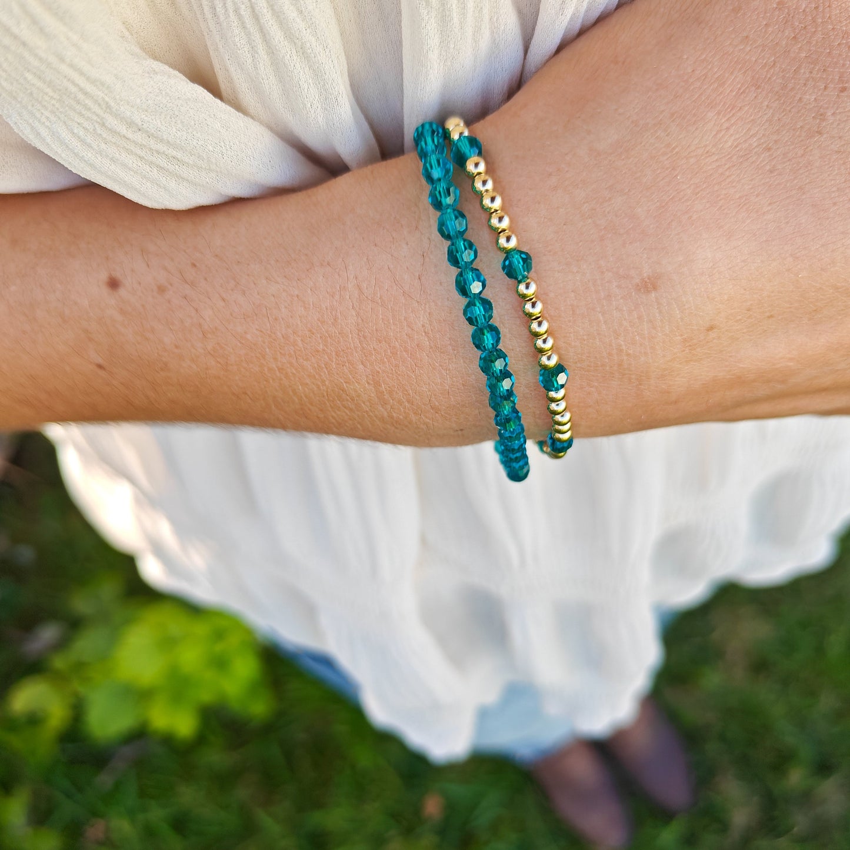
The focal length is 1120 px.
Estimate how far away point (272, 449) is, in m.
0.25
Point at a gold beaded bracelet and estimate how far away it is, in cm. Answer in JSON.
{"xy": [525, 284], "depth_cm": 18.7}
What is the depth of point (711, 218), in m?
0.18
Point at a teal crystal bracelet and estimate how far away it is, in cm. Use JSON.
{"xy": [475, 299], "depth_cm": 18.8}
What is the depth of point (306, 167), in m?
0.20
